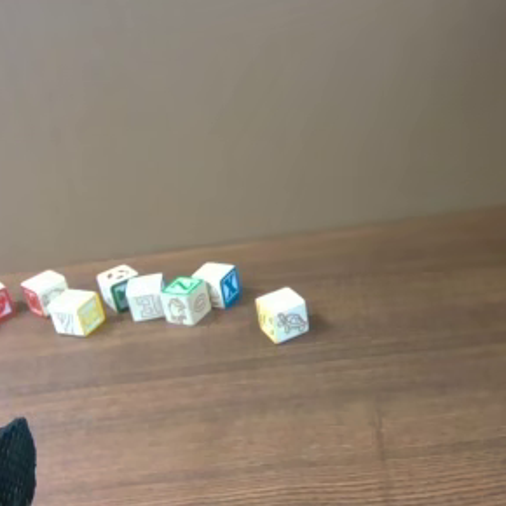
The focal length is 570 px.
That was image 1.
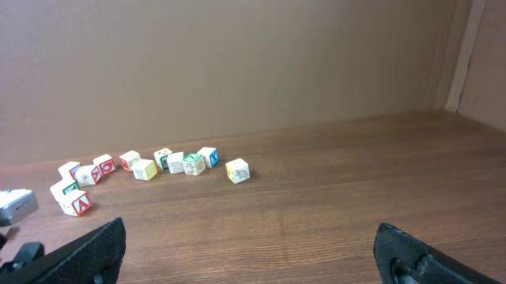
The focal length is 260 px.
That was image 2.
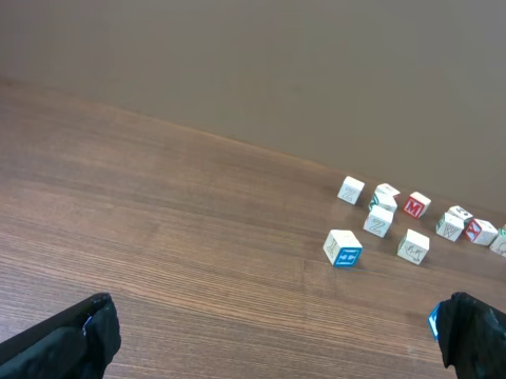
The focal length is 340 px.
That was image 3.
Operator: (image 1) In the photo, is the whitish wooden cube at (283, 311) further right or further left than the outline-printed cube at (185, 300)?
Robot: Right
